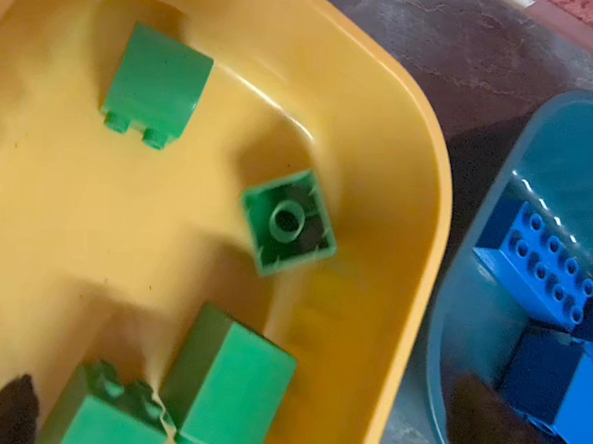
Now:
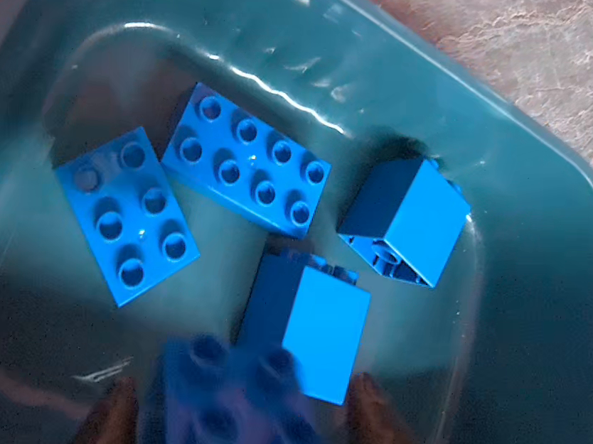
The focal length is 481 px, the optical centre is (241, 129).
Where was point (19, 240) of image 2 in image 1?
hidden
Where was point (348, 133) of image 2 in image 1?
[592, 261]
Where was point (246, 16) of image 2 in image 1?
[571, 166]
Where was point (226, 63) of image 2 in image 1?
[526, 187]
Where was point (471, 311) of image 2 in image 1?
out of view
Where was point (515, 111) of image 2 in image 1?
out of view
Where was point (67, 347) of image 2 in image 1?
hidden
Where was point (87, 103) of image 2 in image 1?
hidden
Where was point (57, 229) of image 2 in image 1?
hidden
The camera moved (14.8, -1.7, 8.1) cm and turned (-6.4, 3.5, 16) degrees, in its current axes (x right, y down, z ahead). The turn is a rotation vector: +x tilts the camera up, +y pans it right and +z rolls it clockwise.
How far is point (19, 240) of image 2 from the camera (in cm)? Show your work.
Match in image 1: hidden, so can't triangulate
Estimated depth ≈ 16.3 cm
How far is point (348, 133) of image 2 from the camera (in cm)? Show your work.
Match in image 1: (592, 261)
Lens distortion: small, but non-square pixels can throw off triangulation
Estimated depth ≈ 21.9 cm
